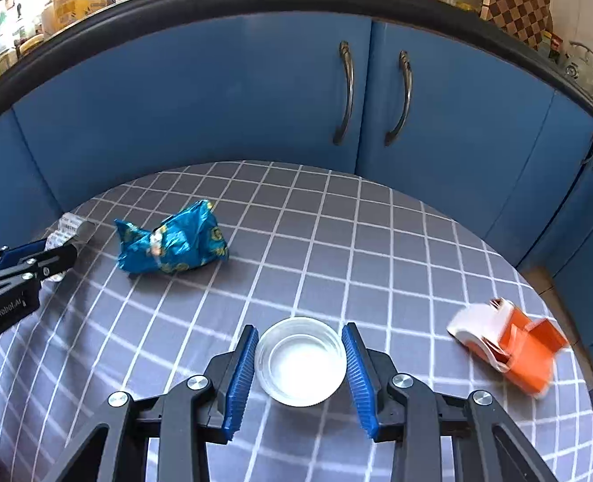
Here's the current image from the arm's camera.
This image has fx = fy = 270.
nearer item, pixel 282,223 vs pixel 166,149: pixel 282,223
pixel 221,332 depth estimate: 0.135 metres
proximity winner pixel 429,309 vs pixel 135,110: pixel 429,309
spatial distance pixel 283,235 to pixel 135,110: 0.182 metres
d(pixel 221,332, pixel 166,149): 0.192 metres
lens-to-pixel 283,235 distance: 0.181 metres
pixel 485,112 depth estimate: 0.271 metres
